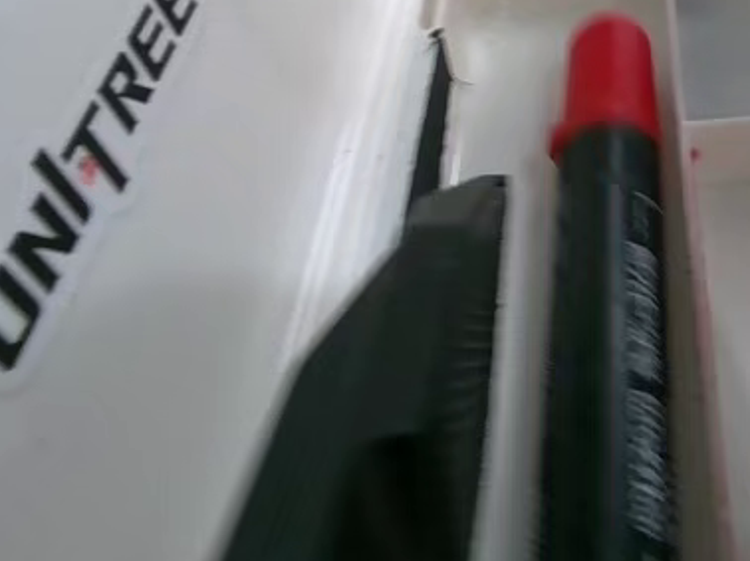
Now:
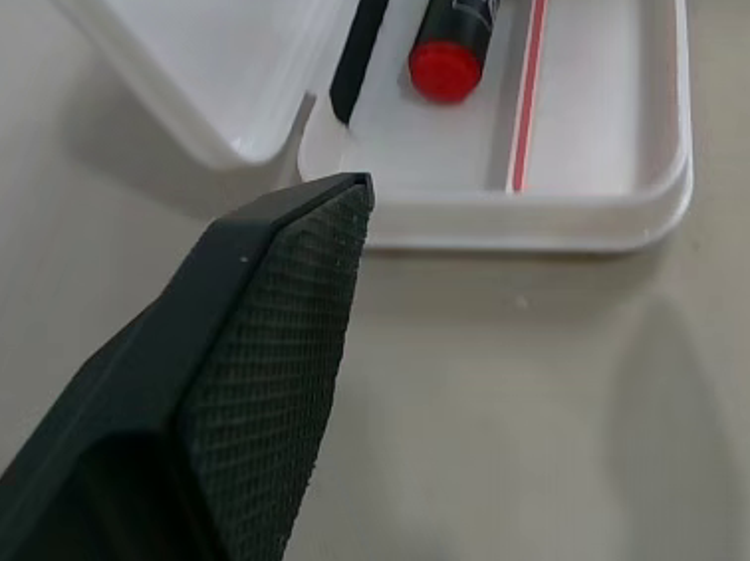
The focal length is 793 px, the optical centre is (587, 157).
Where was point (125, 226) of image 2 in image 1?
out of view
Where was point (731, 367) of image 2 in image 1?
out of view
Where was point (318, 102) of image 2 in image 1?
out of view
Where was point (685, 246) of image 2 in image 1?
out of view
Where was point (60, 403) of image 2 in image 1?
on the gripper
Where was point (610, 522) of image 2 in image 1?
out of view
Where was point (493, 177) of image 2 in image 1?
out of view
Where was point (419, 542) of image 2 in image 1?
out of view
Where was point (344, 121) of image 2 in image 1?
out of view
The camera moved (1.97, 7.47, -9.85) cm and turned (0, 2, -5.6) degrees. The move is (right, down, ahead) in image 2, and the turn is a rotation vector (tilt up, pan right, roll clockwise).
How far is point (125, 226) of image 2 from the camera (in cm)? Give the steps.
Match in image 1: out of view, so can't triangulate
Depth ≈ 16.2 cm
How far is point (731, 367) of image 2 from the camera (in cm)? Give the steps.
Match in image 1: out of view, so can't triangulate
Depth ≈ 13.5 cm
